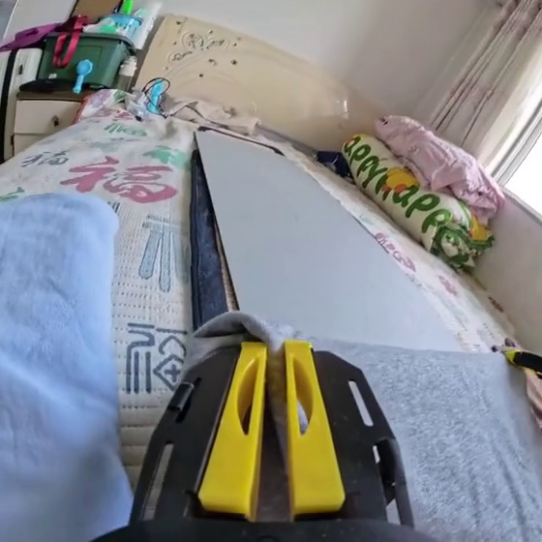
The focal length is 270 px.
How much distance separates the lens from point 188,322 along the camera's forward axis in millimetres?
270

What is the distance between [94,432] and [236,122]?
5.834ft

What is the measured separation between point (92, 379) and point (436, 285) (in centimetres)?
97.2

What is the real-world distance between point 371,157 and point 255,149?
0.885m

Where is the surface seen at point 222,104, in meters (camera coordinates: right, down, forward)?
(-0.335, -1.190, 1.759)

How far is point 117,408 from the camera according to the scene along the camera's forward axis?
14.3cm

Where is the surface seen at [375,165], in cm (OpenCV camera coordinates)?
(64.8, -69.5, 164.2)

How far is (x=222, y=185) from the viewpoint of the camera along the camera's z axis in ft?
1.990

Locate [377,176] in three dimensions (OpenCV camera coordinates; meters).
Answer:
(0.644, -0.604, 1.589)

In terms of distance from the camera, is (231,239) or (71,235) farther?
(231,239)

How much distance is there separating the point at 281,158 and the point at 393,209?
667 mm

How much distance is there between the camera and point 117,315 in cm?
23.8

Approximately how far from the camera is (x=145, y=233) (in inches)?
14.59

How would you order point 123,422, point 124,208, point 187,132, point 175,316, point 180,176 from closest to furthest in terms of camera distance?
point 123,422 < point 175,316 < point 124,208 < point 180,176 < point 187,132

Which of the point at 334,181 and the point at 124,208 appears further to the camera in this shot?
the point at 334,181

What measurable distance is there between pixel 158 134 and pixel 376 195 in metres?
1.226

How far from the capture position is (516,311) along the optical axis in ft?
3.976

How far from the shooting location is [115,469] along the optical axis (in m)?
0.107

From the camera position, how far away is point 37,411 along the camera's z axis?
0.102 m

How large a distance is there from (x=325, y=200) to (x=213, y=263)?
641 millimetres

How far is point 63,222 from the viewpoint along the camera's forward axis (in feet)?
0.728

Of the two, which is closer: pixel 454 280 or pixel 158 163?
pixel 158 163

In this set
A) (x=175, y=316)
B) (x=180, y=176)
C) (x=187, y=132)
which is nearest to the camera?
(x=175, y=316)
